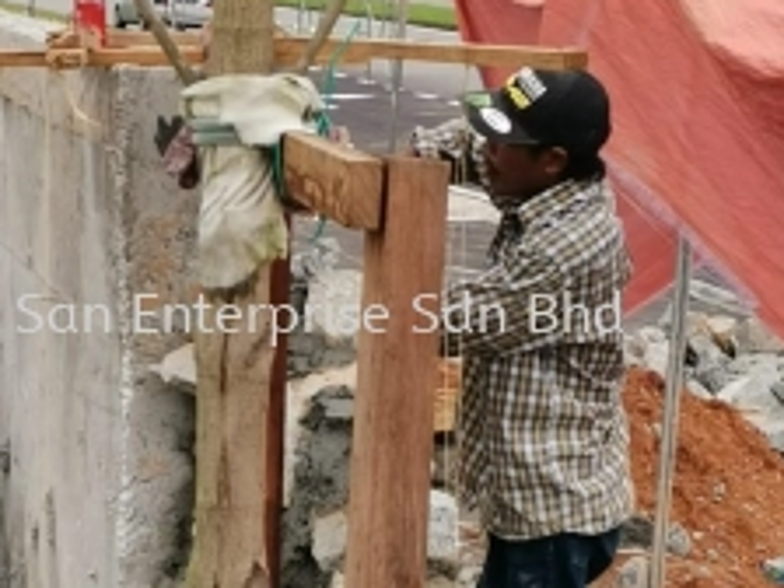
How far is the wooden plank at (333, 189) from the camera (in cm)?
231.6
